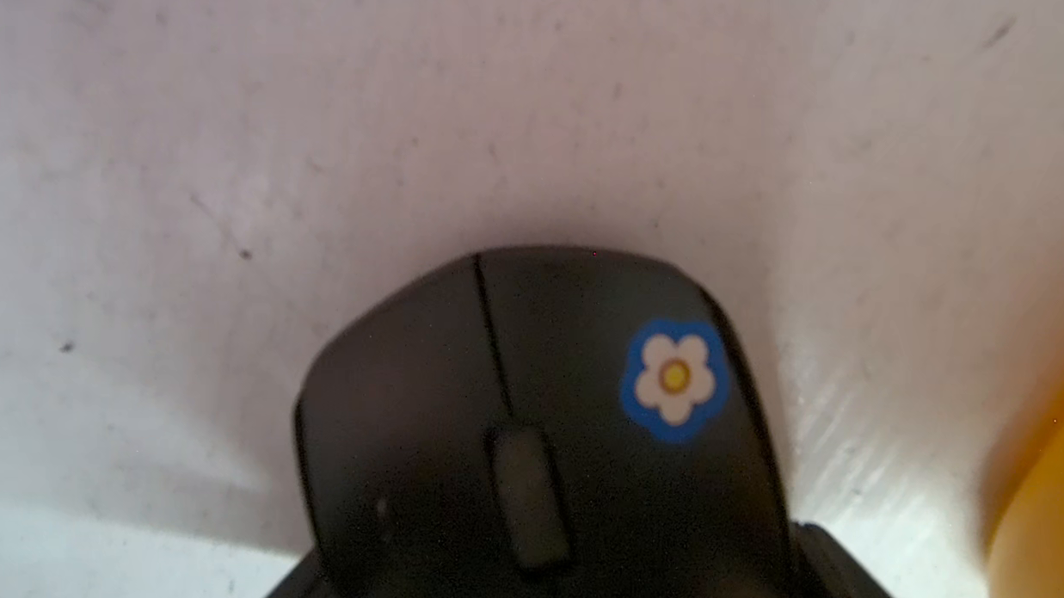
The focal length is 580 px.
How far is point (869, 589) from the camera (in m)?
0.08
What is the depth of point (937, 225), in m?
0.08
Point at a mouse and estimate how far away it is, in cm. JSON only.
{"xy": [577, 585], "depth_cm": 7.2}
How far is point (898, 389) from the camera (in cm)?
9.1
